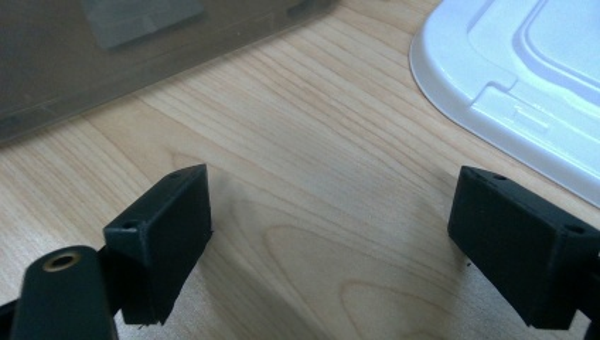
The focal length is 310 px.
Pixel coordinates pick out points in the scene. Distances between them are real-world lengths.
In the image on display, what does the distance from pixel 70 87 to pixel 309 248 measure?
0.123m

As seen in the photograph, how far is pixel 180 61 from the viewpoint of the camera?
13.8 cm

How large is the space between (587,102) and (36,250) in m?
0.201

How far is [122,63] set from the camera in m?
0.136

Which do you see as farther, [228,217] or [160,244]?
[228,217]

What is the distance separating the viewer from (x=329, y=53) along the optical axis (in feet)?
0.457

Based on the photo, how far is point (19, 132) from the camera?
0.394 ft

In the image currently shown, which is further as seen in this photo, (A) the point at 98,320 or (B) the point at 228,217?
(B) the point at 228,217

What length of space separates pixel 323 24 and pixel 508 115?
0.090 m

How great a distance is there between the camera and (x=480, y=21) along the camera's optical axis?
0.135 metres

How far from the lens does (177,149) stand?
0.116 meters

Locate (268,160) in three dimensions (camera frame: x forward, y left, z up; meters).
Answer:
(0.113, 0.012, 0.003)

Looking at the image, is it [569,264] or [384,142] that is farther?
[384,142]

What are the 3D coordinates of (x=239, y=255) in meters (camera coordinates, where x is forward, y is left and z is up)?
(0.098, 0.019, -0.027)

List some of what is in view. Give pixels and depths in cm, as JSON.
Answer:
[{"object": "plastic bin", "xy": [129, 64], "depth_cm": 13.6}, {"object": "white lid", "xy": [525, 85], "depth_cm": 11.5}]

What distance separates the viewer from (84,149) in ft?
0.382

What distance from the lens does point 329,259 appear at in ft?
0.317

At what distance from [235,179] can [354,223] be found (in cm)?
4.4
